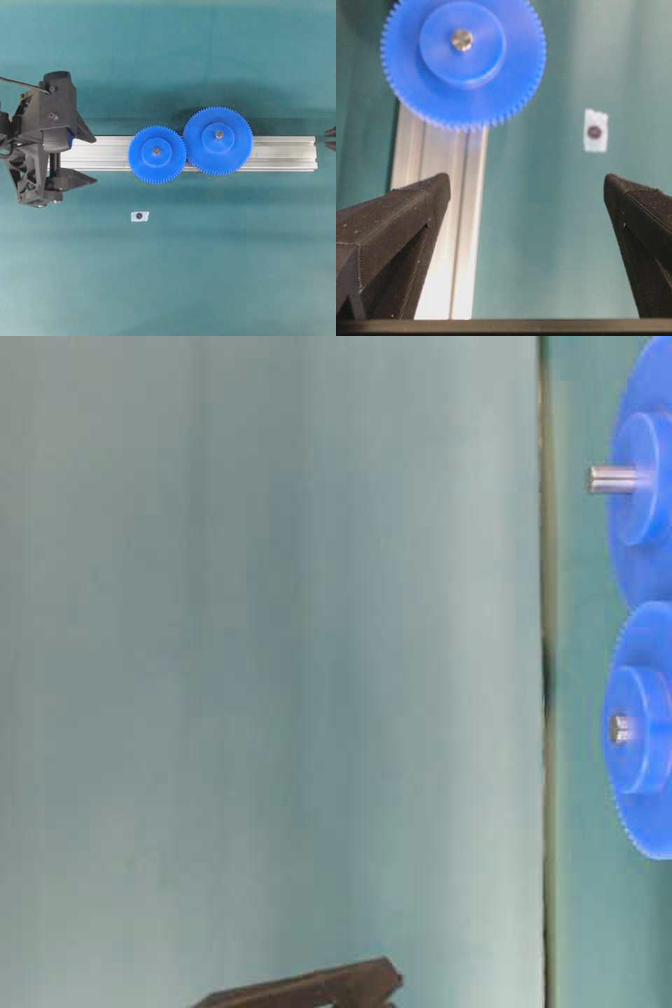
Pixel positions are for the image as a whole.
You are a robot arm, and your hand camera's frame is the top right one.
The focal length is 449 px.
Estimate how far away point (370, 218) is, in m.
0.114
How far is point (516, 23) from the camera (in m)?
0.263
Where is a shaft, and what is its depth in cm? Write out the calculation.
Position in the image: (460, 39)
Opposite edges: (453, 35), (472, 45)
Size in pixels = √((472 - 453)² + (45 - 35)²) = 21 px
Physical size ≈ 1.2 cm
Depth = focal length · physical size / size in pixels = 449 · 1.2 / 21 = 25.7 cm
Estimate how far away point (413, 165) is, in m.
0.312
